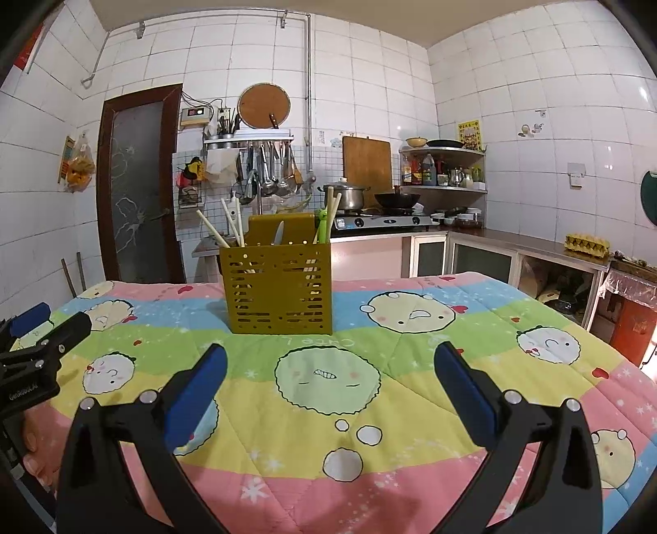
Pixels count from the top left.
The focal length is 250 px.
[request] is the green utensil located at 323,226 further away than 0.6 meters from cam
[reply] No
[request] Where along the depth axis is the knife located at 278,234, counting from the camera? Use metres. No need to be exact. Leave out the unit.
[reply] 0.4
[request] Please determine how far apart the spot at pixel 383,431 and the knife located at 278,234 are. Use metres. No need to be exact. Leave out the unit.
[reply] 0.3
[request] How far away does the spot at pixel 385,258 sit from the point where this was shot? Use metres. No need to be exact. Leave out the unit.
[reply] 1.5
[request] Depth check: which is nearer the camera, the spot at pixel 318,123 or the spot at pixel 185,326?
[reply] spot at pixel 185,326
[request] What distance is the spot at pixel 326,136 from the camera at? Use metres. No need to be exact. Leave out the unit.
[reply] 1.7
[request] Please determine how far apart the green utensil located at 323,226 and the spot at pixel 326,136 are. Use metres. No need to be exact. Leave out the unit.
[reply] 1.6
